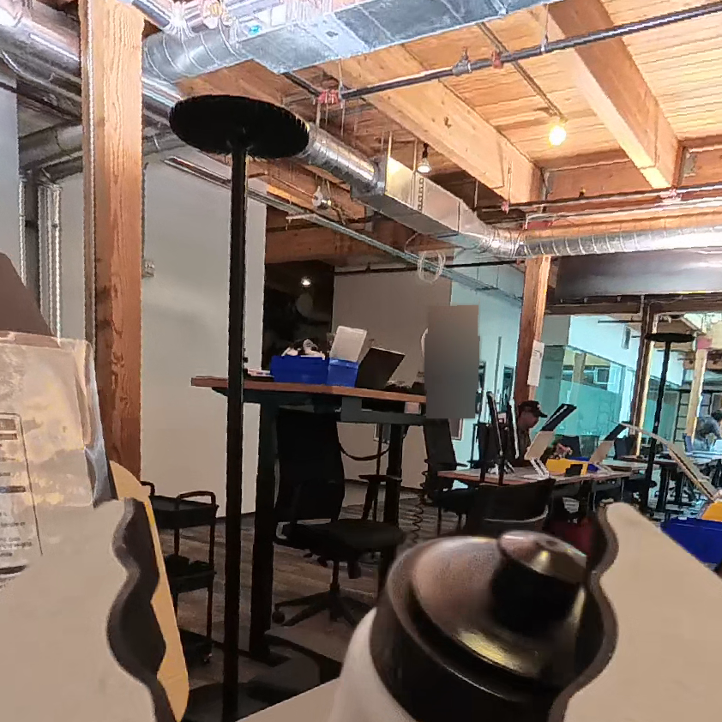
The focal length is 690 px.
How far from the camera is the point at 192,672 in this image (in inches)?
102.77

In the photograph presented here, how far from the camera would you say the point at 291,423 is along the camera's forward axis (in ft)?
10.909

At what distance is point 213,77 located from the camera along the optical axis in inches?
205.59

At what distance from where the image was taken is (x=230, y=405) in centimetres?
223.6

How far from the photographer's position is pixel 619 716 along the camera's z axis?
71 millimetres

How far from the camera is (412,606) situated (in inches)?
4.78

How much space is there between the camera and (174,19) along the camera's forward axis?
3232 millimetres

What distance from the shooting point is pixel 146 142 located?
428.7cm
